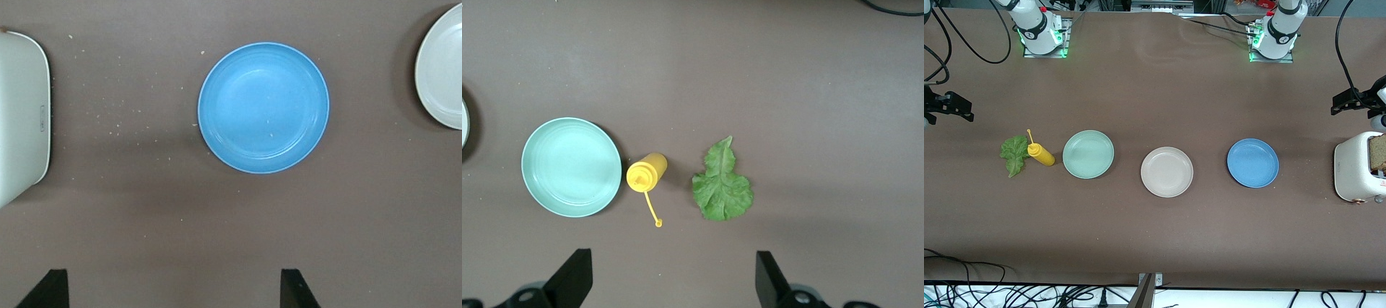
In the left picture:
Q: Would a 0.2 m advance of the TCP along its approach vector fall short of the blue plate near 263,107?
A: yes
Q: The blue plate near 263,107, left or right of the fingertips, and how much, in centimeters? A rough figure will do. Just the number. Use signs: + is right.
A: +11
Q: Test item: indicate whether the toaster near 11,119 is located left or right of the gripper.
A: left
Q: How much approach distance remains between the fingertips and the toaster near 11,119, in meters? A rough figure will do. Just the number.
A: 0.27
